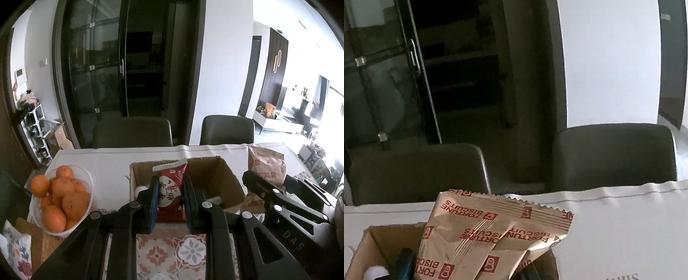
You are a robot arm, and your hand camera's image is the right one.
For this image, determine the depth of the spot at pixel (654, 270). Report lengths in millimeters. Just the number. 371
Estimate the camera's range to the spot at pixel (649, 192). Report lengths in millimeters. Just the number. 563
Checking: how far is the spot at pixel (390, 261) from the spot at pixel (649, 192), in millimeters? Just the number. 571
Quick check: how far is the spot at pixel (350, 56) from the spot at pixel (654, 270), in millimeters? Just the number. 1663
